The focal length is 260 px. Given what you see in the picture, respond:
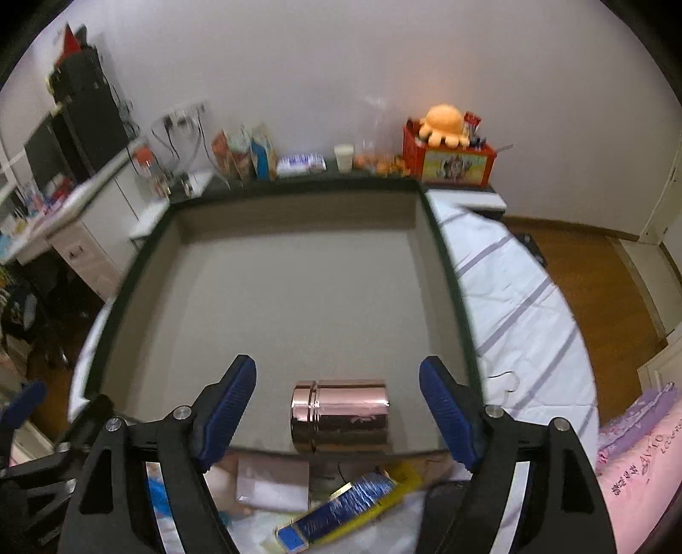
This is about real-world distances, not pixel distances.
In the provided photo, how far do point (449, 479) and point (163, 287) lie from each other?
12.62 inches

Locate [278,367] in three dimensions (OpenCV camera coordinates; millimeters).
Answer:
(-44, 57, 192)

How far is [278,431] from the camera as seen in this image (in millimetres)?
163

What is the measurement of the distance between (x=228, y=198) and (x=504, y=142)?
1.243m

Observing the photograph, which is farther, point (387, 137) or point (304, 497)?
point (387, 137)

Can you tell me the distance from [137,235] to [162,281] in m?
0.866

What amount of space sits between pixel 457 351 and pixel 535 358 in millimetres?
98

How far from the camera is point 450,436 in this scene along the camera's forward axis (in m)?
0.075

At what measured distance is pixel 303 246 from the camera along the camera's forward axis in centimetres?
26.4

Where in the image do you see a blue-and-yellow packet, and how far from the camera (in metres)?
(354, 501), 0.114 metres

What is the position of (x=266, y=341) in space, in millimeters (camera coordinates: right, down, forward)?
(-56, 40, 206)

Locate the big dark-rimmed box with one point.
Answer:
(443, 264)

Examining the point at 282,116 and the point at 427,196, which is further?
the point at 282,116

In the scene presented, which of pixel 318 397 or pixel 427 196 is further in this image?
pixel 427 196

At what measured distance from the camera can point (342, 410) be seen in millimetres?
129

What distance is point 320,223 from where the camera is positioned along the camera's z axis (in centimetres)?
27.6

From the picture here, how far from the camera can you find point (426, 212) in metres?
0.220

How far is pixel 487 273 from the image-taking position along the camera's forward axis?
8.95 inches

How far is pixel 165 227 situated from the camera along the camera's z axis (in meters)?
0.247
